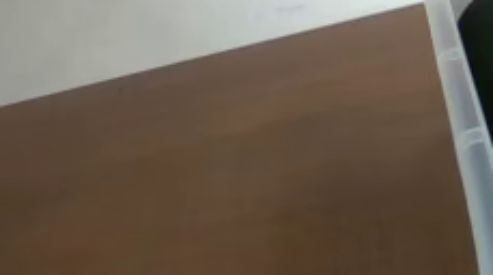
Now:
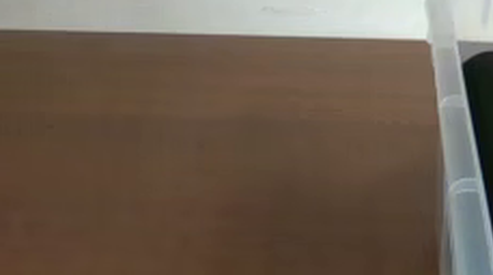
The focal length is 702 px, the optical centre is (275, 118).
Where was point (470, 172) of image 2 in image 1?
[474, 123]
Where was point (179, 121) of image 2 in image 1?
[220, 140]
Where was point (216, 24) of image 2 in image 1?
[237, 37]
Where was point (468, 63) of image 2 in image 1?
[465, 12]
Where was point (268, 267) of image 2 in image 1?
[330, 261]
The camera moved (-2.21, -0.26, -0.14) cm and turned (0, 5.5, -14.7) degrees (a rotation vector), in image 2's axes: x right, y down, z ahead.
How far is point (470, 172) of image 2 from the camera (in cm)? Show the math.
Match in image 1: (474, 123)
Lens distortion: small
Corrected for the turn = (474, 123) rotated by (0, -5.5, 14.7) degrees = (396, 164)
Shift in x = 396 − 470 = -74 px
Pixels from centre = 396 − 275 = 121 px
Depth = (focal length × move right − pixels from centre × move ahead) / shift = (702 × (-2.21) − 121 × (-0.14)) / (-74) = (-1551.42 − (-16.94)) / (-74) = -1534.48 / (-74) = 20.7 cm
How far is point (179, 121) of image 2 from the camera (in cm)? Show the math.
Match in image 1: (220, 140)
Lens distortion: small
Corrected for the turn = (220, 140) rotated by (0, -5.5, 14.7) degrees = (148, 117)
Shift in x = 148 − 179 = -31 px
Pixels from centre = 148 − 275 = -127 px
Depth = (focal length × move right − pixels from centre × move ahead) / shift = (702 × (-2.21) − (-127) × (-0.14)) / (-31) = (-1551.42 − 17.78) / (-31) = -1569.2 / (-31) = 50.6 cm
